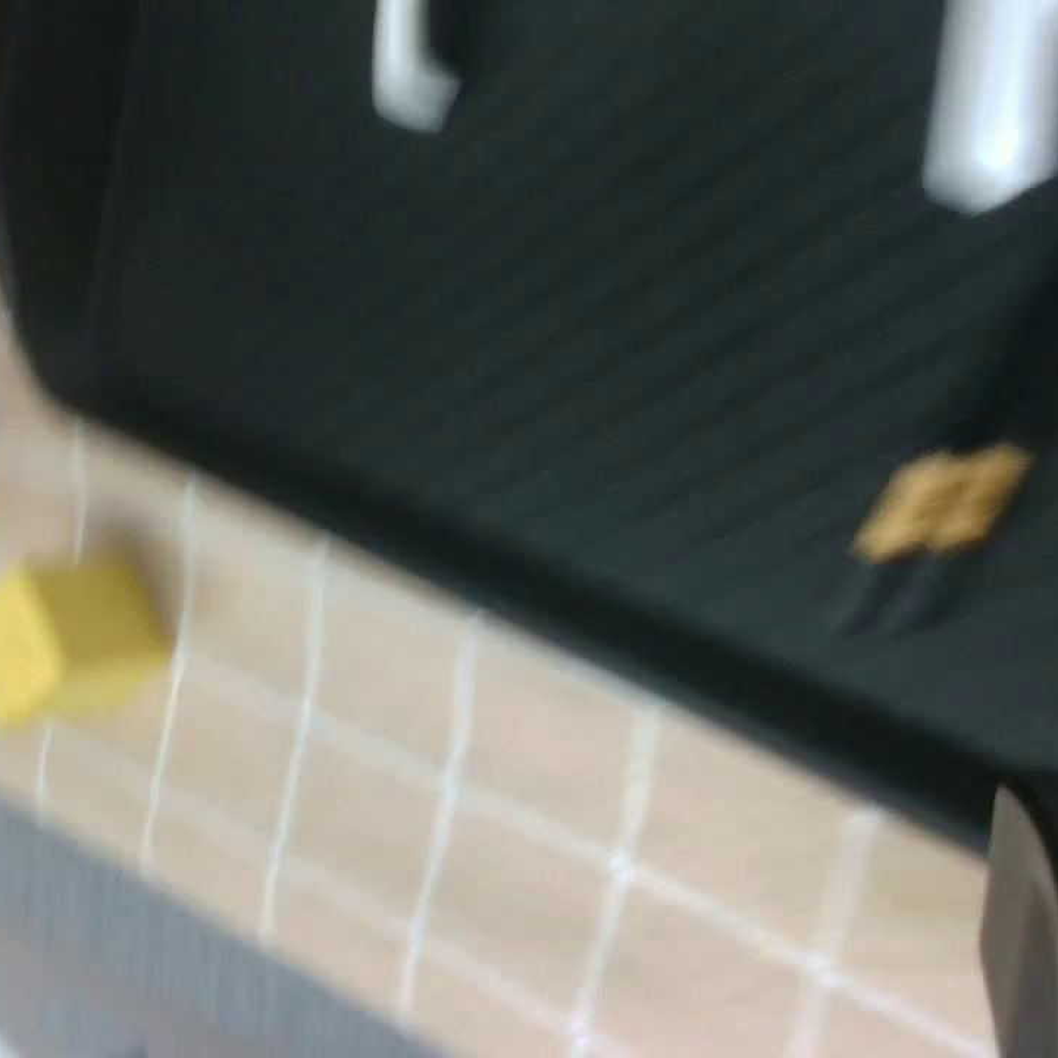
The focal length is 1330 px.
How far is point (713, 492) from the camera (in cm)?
28.1
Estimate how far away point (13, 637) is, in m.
0.380
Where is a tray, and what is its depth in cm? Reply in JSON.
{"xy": [613, 296], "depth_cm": 29.4}
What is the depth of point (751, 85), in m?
0.274
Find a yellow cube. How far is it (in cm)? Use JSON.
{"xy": [60, 637], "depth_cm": 37.5}
